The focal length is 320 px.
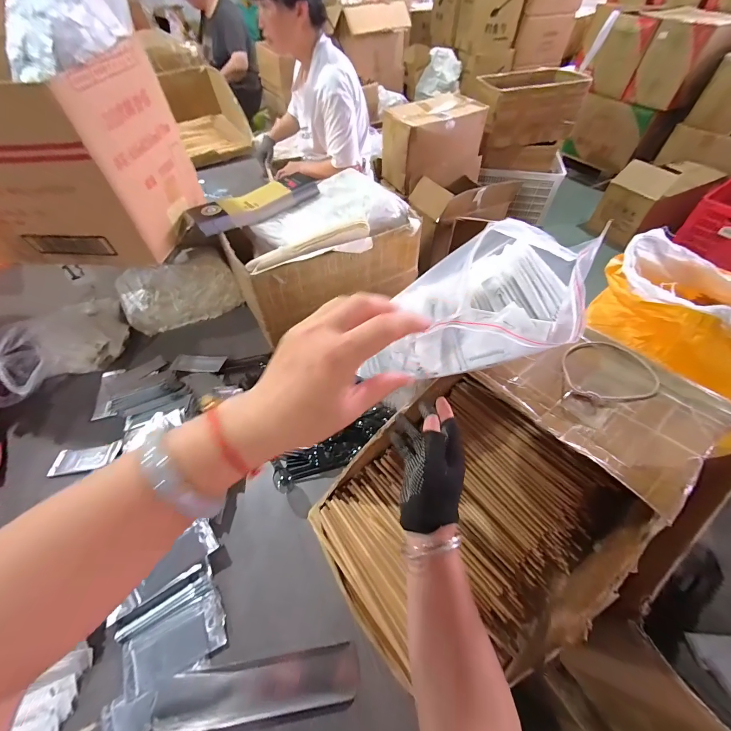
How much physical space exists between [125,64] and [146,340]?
0.520 m

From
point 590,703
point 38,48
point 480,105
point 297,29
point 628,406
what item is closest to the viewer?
point 628,406

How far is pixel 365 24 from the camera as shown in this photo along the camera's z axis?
77.65 inches

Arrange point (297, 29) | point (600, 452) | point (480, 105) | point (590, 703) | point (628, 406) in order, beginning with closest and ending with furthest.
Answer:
1. point (600, 452)
2. point (628, 406)
3. point (590, 703)
4. point (297, 29)
5. point (480, 105)

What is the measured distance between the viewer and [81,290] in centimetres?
72.6

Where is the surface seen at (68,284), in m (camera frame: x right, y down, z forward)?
(-0.660, -0.180, 0.709)

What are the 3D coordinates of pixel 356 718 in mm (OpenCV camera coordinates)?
(-11, 434, 392)

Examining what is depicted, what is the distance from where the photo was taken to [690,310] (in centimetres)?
43.6

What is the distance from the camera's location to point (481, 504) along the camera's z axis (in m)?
0.501

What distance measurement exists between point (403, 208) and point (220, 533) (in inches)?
29.34

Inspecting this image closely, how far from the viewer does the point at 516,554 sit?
1.491ft

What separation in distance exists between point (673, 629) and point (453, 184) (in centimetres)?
191.0

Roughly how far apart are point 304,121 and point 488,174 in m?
1.335

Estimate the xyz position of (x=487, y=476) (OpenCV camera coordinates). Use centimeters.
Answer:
(19.5, 17.8, 51.1)

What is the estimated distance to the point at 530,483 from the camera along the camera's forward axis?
0.488 m

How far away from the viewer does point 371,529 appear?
473mm

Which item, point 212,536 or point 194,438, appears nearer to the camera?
point 194,438

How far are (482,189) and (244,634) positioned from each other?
1.882 m

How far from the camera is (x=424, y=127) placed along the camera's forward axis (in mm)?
1537

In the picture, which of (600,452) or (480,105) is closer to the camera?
(600,452)

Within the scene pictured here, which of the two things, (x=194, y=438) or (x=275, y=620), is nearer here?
(x=194, y=438)

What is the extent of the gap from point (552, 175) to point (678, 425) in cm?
212.5

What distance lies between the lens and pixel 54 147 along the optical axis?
0.455m
